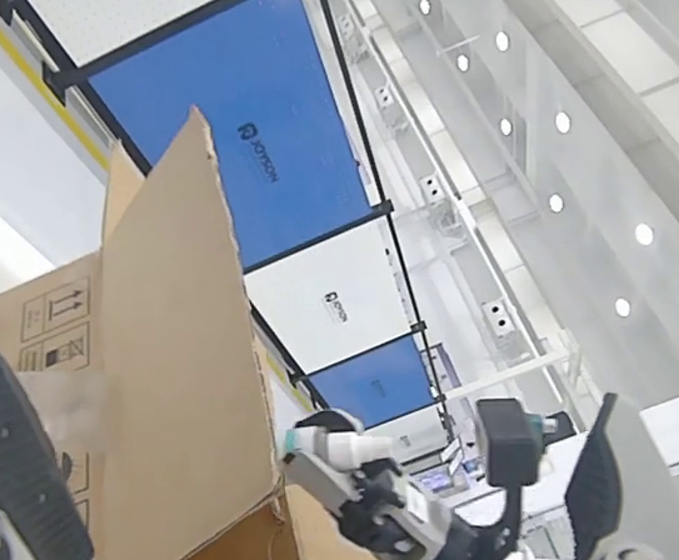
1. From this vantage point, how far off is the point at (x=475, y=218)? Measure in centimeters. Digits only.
752.5
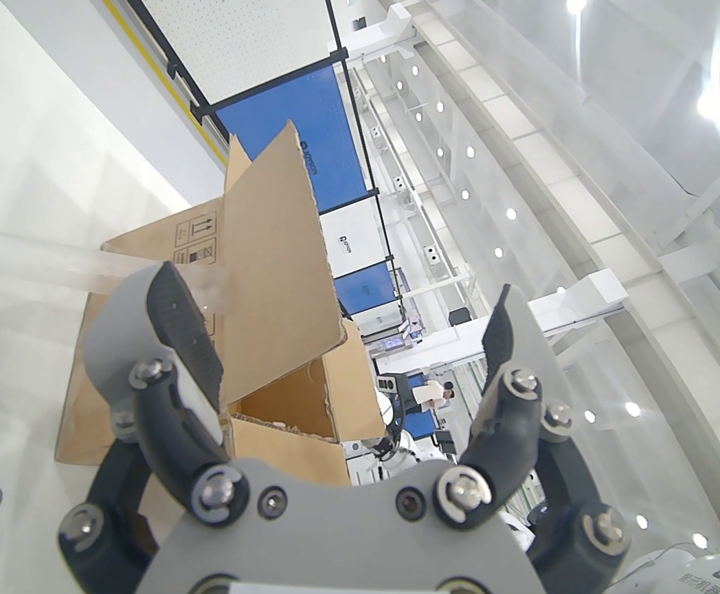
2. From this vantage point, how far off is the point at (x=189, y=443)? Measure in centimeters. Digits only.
7.0
